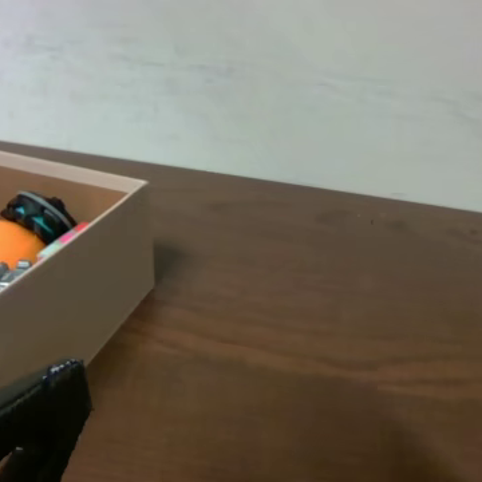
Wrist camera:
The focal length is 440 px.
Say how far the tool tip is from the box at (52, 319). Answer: 21.2 cm
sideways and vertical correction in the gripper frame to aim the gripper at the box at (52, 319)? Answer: left 14.0 cm, then down 7.8 cm
